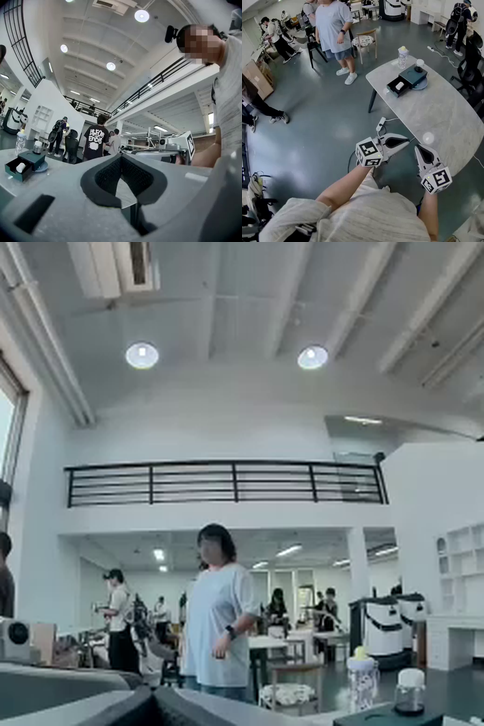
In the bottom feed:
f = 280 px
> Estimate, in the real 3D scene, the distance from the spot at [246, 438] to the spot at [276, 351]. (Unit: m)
I'd say 2.003m.
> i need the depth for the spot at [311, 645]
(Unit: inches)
Maybe 179.1in.
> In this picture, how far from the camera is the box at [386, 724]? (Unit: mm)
505mm, roughly.
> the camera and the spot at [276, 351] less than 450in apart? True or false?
True.
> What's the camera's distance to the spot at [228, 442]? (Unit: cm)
The spot at [228, 442] sits about 525.5cm away.
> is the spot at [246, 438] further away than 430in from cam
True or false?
False.
